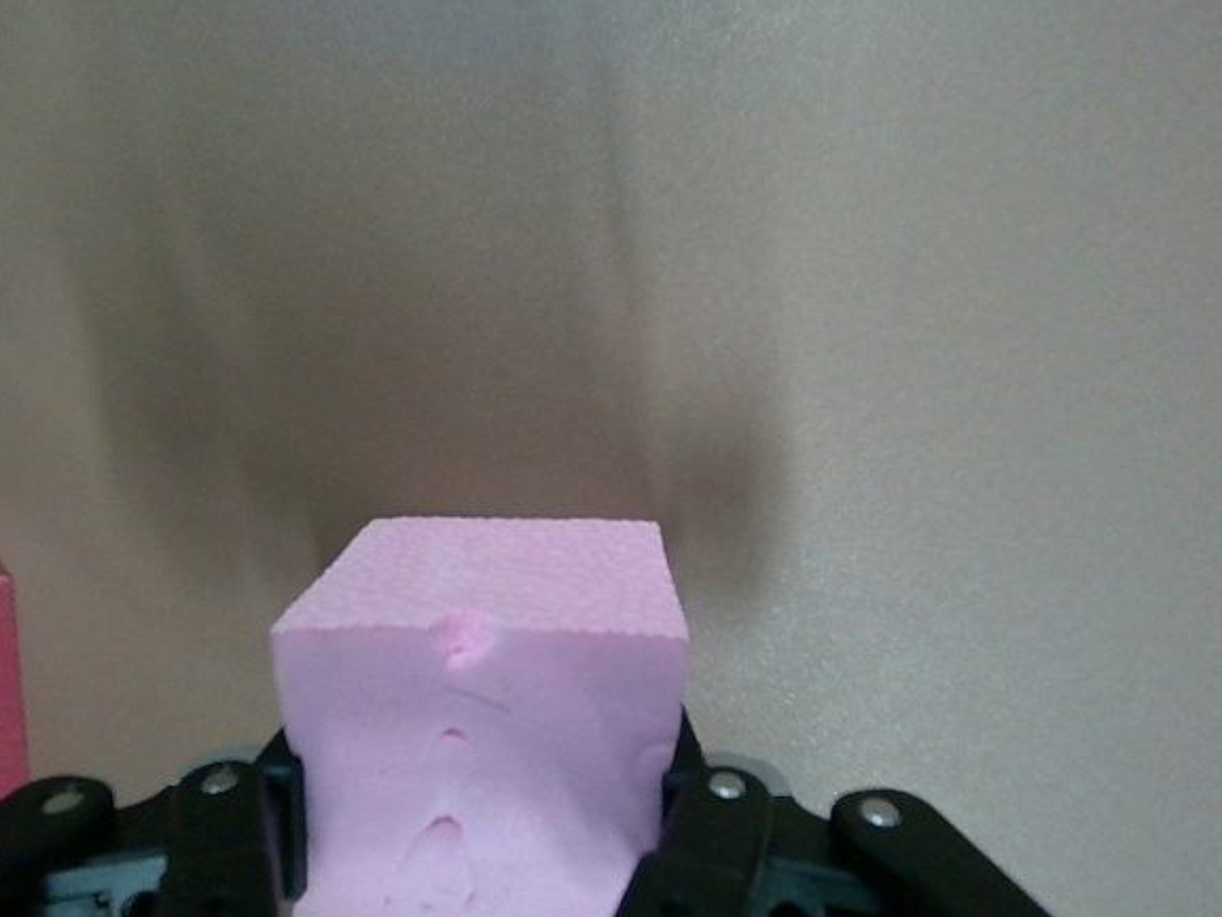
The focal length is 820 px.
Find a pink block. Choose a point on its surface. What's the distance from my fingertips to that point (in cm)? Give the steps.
Where the fingertips would meet: at (499, 736), depth ~ 16.4 cm
Pink block: at (481, 672), depth ~ 11.2 cm
Forward = object depth - fingertip depth = 11.2 - 16.4 = -5.2 cm
Right of the fingertips ~ 0.1 cm
Down from the fingertips ~ -2.8 cm
Straight-line distance = sqrt(forward**2 + right**2 + down**2) = sqrt((-5.2)**2 + 0.1**2 + (-2.8)**2) = 5.9 cm
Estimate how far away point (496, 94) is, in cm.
16.1
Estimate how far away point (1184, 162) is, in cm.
14.9
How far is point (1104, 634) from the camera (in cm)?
16.3
